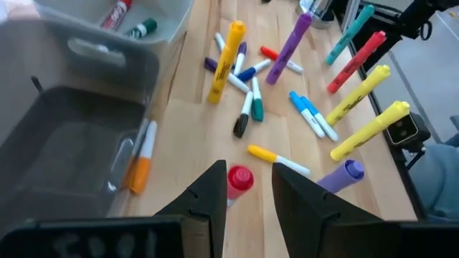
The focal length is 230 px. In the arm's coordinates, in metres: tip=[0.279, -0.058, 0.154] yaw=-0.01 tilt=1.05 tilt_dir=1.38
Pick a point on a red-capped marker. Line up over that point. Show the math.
Red-capped marker: pixel (237, 181)
Where the gripper would land: (193, 245)
Error right in the image ≈ 0.005 m
Error up in the image ≈ 0.012 m
Image right, in the arm's axes = (cos(yaw), sin(yaw)) = (cos(-0.01), sin(-0.01)) = (1.000, -0.010)
Image up, in the arm's axes = (-sin(yaw), cos(yaw)) = (0.010, 1.000)
Move = error right × image right + error up × image up = 0.005 × (1.000, -0.010) + 0.012 × (0.010, 1.000) = (0.005, 0.012) m
Target = tip + move = (0.279, -0.058) + (0.005, 0.012) = (0.284, -0.046) m
Distance to move = √(0.005² + 0.012²) = 0.013 m
Lined up already (within 0.02 m)? 0.013 < 0.02, so yes
